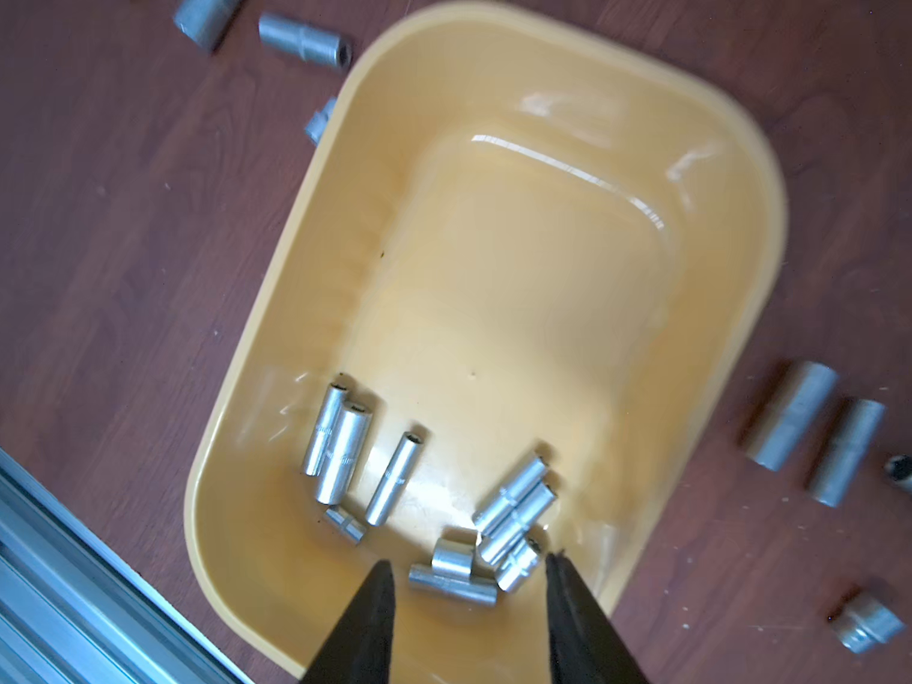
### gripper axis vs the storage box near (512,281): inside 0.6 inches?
No.

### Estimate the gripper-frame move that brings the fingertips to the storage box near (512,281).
Right: 0.6 inches / up: 1.1 inches / forward: 5.3 inches.

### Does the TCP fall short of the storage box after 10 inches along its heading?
No.

